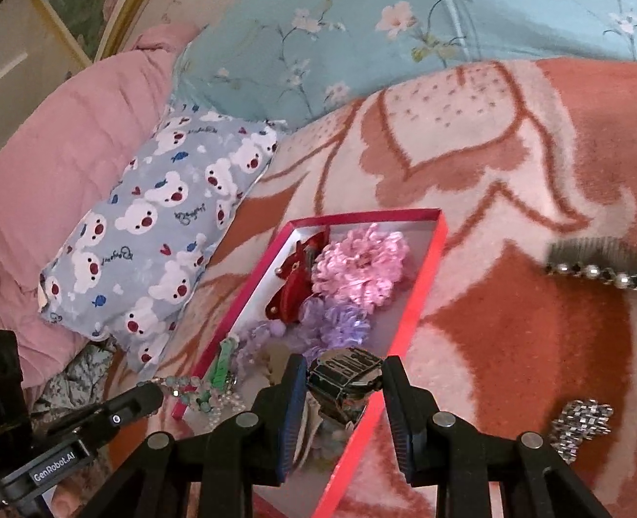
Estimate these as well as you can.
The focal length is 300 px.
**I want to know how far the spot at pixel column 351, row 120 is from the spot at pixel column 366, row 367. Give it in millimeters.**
441 mm

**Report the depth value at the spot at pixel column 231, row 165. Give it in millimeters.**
537 mm

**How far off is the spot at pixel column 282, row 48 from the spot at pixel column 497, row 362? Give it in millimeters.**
558 mm

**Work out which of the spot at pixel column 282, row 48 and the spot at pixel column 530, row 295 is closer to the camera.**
The spot at pixel column 530, row 295

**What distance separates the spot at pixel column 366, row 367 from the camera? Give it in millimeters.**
117 mm

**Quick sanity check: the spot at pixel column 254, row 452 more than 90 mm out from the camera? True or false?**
False

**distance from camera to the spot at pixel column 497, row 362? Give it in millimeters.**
173 mm

